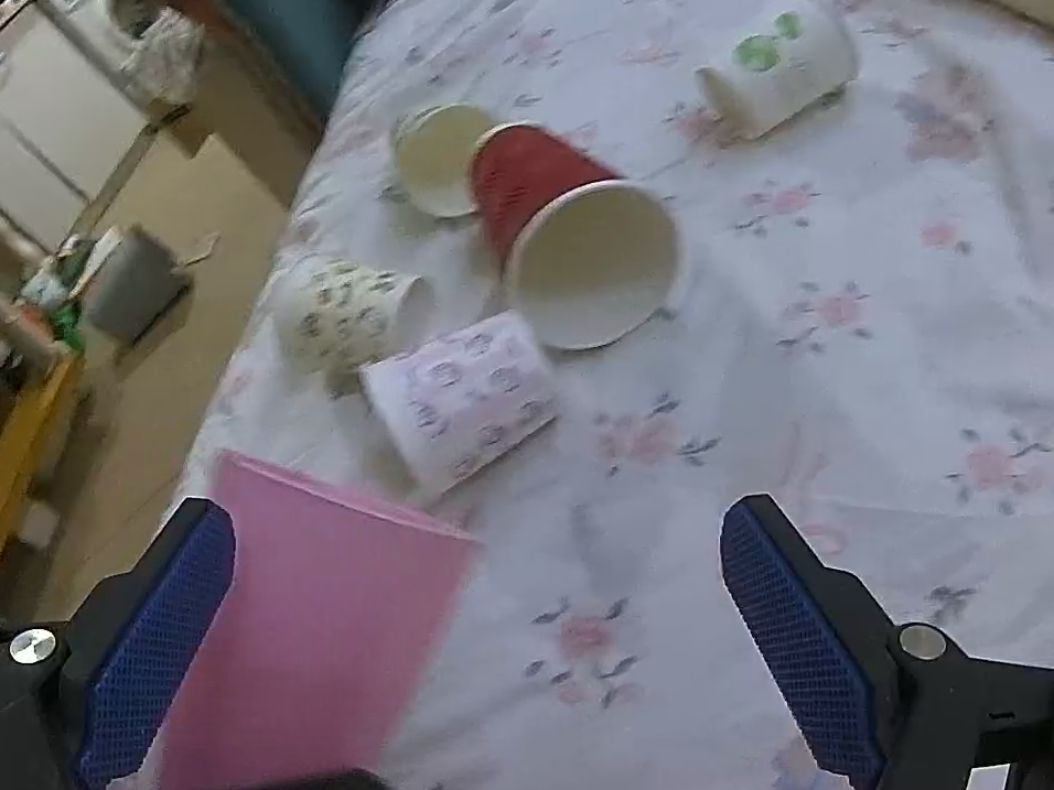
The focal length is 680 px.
If a hook dragged the patterned cup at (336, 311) horizontally until it lined up with the picture's centre, would it move right or left?
Answer: Right
Stitching this image onto the left end of a panorama, would the patterned cup sit nearer the stitch line than the far edge?
Answer: No
